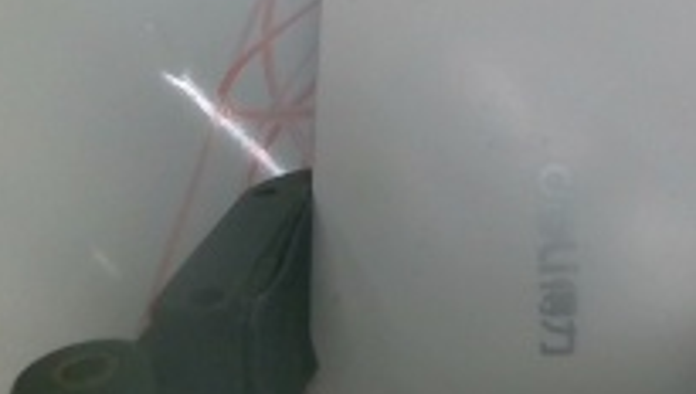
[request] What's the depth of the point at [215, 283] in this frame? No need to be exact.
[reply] The camera depth at the point at [215, 283] is 8 cm.
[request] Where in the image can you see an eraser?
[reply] [558, 161]
